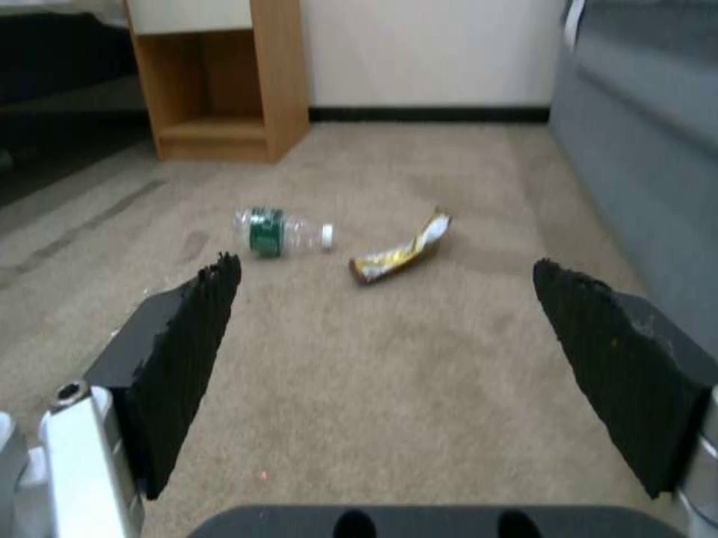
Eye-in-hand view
the spot at pixel (493, 83) depth from viewpoint (cm): 122
range to the spot at pixel (535, 450) (cm): 38
the spot at pixel (517, 47) depth estimate (cm): 117
nearer the camera, the spot at pixel (152, 278) or the spot at pixel (434, 410): spot at pixel (434, 410)
depth reading for the spot at pixel (426, 438) (cm): 40
depth reading for the spot at pixel (635, 92) (cm): 56
